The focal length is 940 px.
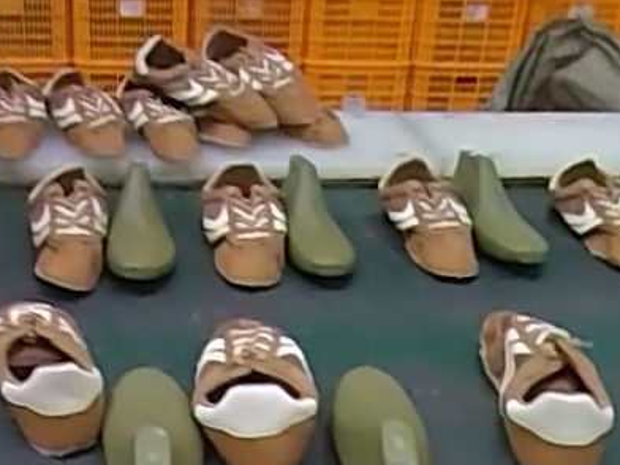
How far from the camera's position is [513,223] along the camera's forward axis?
1.267 meters

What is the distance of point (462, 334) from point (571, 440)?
0.736ft

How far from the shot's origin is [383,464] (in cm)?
71.4

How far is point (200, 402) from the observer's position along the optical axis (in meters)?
0.840

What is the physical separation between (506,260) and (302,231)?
0.264 meters

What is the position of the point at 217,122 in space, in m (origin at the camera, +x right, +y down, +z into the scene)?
(-0.136, -0.162, 1.371)

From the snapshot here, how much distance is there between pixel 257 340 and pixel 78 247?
0.958 ft

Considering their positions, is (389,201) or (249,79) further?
(249,79)

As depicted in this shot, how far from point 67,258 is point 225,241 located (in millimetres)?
200

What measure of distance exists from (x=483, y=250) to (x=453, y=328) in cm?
19.8

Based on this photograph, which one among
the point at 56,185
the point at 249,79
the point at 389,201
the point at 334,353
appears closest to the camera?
the point at 334,353

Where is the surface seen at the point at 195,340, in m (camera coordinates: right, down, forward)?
(-0.116, 0.109, 0.946)

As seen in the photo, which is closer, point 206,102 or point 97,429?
point 97,429

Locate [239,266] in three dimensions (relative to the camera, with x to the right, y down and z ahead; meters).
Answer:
(-0.085, 0.041, 1.129)

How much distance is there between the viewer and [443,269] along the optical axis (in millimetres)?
1202

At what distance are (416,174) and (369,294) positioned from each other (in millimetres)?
236

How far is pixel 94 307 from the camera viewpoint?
1.016 metres

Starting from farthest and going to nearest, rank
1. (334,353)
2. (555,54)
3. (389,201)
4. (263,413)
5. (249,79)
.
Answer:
(555,54) > (249,79) > (389,201) > (334,353) > (263,413)

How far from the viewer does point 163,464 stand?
68.2 cm

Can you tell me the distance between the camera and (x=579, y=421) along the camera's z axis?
82.9cm

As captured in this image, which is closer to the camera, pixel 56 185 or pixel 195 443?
pixel 195 443

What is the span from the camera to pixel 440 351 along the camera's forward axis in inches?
39.75

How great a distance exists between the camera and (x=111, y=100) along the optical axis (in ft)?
4.459
